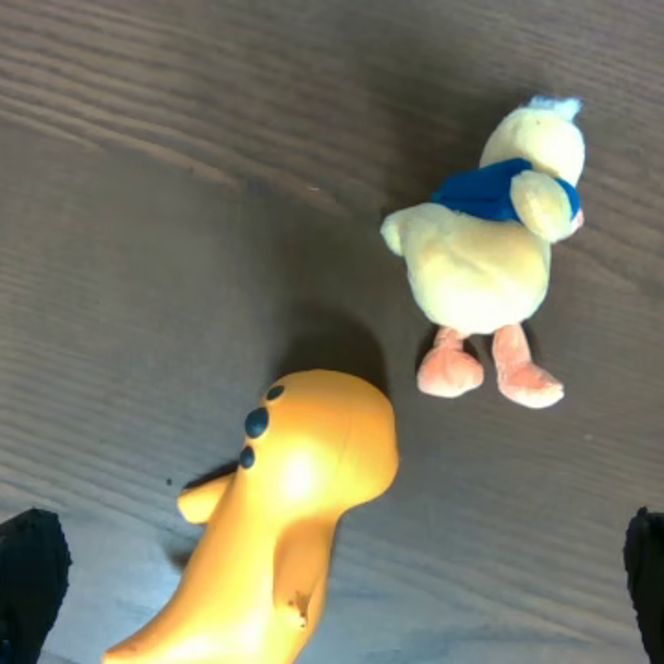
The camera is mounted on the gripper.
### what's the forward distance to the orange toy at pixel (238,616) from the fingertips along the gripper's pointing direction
8.1 centimeters

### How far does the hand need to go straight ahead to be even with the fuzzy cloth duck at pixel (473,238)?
17.6 centimeters

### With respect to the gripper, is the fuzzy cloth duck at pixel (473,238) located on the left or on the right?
right

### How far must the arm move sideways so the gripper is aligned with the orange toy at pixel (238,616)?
3.7 centimeters left

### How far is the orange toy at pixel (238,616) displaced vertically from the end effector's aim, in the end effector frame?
12.0 centimeters down

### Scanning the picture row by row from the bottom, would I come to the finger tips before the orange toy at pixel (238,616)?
no

